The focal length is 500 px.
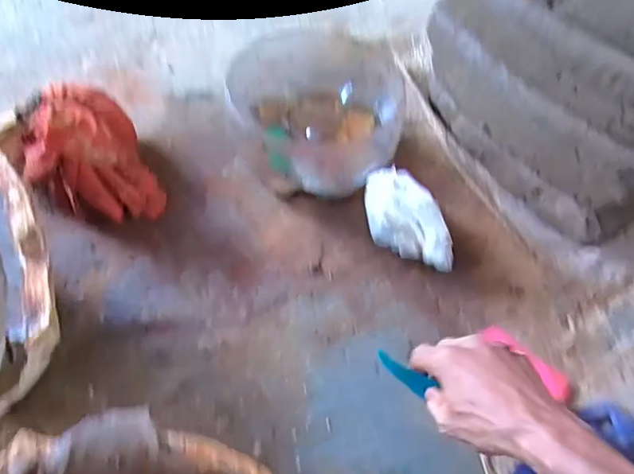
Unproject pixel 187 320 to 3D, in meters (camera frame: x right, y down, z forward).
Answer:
(-0.154, 0.100, 0.597)

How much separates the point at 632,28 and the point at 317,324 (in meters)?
0.45

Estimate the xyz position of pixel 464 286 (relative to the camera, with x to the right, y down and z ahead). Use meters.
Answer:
(0.194, 0.065, 0.656)

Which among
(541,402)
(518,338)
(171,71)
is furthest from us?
(171,71)

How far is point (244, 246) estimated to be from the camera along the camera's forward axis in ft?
2.16

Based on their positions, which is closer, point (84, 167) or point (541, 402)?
point (541, 402)

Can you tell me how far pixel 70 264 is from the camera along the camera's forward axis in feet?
2.04

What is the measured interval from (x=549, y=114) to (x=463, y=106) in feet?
0.50

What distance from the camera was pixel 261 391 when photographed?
0.55 m

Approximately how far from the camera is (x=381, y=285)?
640mm

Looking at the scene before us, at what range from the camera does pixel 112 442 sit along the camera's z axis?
350mm

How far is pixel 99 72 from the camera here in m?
0.83

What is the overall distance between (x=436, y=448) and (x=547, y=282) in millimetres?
275

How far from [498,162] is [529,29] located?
20.2cm

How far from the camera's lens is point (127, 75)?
0.84m

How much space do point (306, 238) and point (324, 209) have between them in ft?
0.17

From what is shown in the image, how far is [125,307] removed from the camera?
0.60m

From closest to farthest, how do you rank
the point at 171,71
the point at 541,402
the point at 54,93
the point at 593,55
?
the point at 541,402 < the point at 593,55 < the point at 54,93 < the point at 171,71

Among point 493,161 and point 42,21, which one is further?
point 42,21

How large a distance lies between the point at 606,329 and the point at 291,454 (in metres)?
0.42

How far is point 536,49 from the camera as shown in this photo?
59.2 cm

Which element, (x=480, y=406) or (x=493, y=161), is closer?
(x=480, y=406)

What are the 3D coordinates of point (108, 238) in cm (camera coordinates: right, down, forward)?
(-27.1, 0.3, 65.1)
